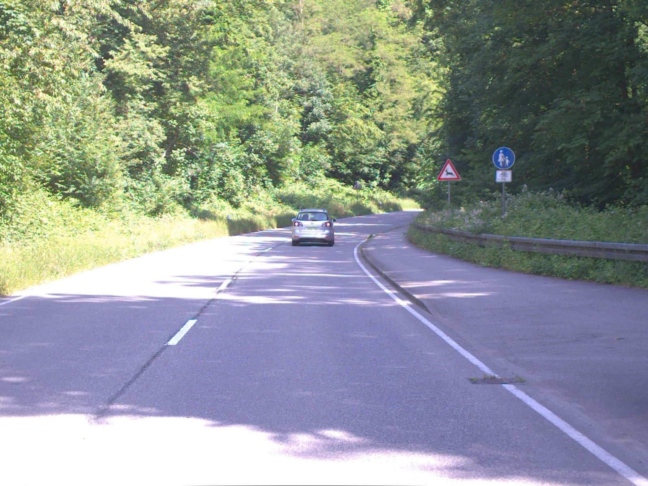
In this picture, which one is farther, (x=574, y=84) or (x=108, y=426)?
(x=574, y=84)

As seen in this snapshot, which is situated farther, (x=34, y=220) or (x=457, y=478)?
(x=34, y=220)

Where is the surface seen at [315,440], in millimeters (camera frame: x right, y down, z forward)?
(-59, 1362, 9669)

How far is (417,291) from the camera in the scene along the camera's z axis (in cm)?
2683

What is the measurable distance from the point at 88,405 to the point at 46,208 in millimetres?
30895

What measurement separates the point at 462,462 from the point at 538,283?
18.9 metres

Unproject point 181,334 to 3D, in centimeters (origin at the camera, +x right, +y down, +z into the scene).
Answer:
(-187, 119, 1815)

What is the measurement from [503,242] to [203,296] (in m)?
10.3

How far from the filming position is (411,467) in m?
8.71

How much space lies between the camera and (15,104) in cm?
3010

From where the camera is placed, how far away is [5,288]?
24.5 metres

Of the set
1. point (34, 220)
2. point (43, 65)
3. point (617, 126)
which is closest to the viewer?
point (43, 65)

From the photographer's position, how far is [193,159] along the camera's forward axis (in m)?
74.1

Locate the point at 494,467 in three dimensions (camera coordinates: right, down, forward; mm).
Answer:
(1073, 1403, 8756)

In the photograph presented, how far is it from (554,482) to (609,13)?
142ft

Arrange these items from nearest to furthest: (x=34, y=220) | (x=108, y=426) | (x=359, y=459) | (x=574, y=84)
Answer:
(x=359, y=459), (x=108, y=426), (x=34, y=220), (x=574, y=84)

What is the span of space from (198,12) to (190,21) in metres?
0.60

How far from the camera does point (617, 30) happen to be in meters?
42.5

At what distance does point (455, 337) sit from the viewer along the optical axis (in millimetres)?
18410

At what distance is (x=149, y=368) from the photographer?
14.1 meters

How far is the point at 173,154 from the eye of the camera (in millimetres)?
66420

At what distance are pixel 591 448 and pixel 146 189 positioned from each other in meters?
56.3

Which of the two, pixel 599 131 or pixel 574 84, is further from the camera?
pixel 574 84
